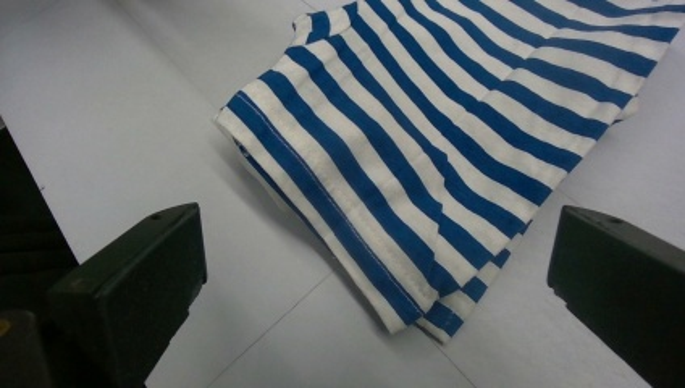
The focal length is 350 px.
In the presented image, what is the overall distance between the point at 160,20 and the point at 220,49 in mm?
58

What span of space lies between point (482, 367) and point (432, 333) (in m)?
0.024

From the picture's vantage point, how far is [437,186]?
156 millimetres

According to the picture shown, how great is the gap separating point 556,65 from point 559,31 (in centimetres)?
3.0

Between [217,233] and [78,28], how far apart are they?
0.204 meters

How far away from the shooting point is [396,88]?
17.0 cm

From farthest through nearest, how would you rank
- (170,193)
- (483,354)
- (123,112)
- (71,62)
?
(71,62) > (123,112) > (170,193) > (483,354)

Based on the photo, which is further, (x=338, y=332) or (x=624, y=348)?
(x=338, y=332)

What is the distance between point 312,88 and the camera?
0.504ft

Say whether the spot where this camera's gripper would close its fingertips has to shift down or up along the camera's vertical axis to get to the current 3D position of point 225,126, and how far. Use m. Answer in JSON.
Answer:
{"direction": "up", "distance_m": 0.033}

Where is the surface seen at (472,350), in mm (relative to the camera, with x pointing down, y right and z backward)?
(65, 54, -146)

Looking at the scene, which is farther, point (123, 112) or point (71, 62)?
point (71, 62)

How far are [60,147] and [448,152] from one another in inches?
8.99

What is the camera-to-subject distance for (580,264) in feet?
0.267

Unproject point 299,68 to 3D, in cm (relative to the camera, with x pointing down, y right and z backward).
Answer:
(-5.4, -1.8, -15.3)

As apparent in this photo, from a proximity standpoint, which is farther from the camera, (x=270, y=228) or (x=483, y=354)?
(x=270, y=228)

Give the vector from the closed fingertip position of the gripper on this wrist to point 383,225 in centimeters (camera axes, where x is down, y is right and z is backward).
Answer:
(0.7, 0.9, -3.7)

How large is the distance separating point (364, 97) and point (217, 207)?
3.75 inches

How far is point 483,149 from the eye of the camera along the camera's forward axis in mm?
162

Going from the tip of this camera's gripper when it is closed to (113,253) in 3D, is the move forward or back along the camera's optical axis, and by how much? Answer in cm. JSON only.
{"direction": "back", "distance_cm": 4.5}

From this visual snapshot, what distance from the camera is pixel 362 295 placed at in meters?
0.160

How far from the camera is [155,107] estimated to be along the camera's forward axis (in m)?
0.217

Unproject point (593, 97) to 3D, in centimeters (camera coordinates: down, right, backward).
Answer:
(-4.2, 11.0, -15.2)

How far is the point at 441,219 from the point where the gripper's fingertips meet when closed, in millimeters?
50

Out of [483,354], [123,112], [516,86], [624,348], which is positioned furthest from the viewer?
[123,112]

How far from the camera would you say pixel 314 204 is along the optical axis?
147 mm

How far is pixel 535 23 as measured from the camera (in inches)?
7.44
